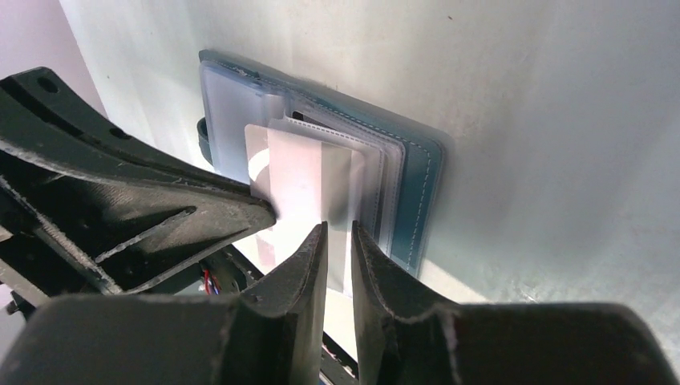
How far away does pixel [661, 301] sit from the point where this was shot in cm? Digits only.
8
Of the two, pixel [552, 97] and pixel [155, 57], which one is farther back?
pixel [155, 57]
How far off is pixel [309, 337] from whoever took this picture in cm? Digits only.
7
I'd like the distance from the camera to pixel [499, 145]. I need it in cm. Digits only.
10
